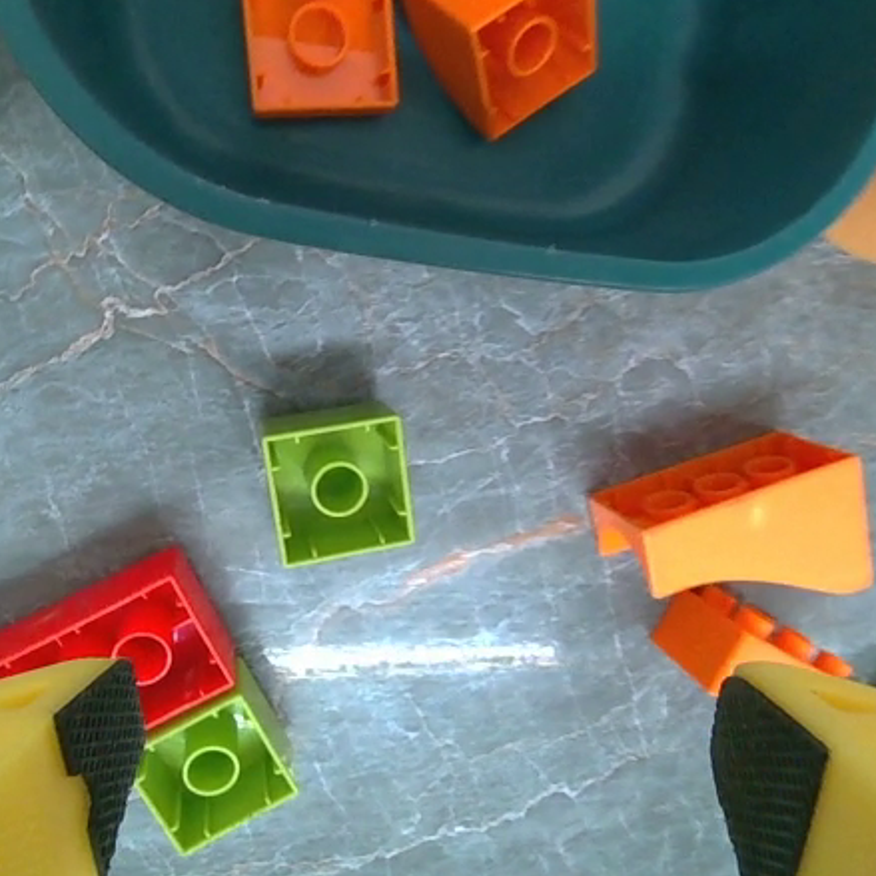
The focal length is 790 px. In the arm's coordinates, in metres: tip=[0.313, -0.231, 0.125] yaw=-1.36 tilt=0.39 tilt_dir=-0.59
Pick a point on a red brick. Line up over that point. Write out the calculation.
Red brick: at (90, 633)
Going straight down, the gripper lands at: (318, 495)
Error right in the picture ~ -0.052 m
Error up in the picture ~ -0.029 m
Picture right, in the arm's axes = (cos(yaw), sin(yaw)) = (cos(-1.36), sin(-1.36)) = (0.209, -0.978)
Picture up, in the arm's axes = (-sin(yaw), cos(yaw)) = (0.978, 0.209)
Move = error right * picture right + error up * picture up = -0.052 * (0.209, -0.978) + (-0.029) * (0.978, 0.209) = (-0.039, 0.045) m
New position = tip + move = (0.313, -0.231) + (-0.039, 0.045) = (0.274, -0.186) m
Length of the move = sqrt((-0.039)**2 + 0.045**2) = 0.060 m
Lined up to begin with (within 0.02 m)? 0.060 >= 0.02, so no
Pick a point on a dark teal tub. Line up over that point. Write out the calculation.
Dark teal tub: at (727, 206)
Going straight down, the gripper lands at: (318, 495)
Error right in the picture ~ 0.088 m
Error up in the picture ~ 0.063 m
Picture right, in the arm's axes = (cos(yaw), sin(yaw)) = (cos(-1.36), sin(-1.36)) = (0.209, -0.978)
Picture up, in the arm's axes = (-sin(yaw), cos(yaw)) = (0.978, 0.209)
Move = error right * picture right + error up * picture up = 0.088 * (0.209, -0.978) + 0.063 * (0.978, 0.209) = (0.080, -0.073) m
New position = tip + move = (0.313, -0.231) + (0.080, -0.073) = (0.393, -0.304) m
Length of the move = sqrt(0.080**2 + (-0.073)**2) = 0.108 m
Lined up to begin with (within 0.02 m)? 0.108 >= 0.02, so no
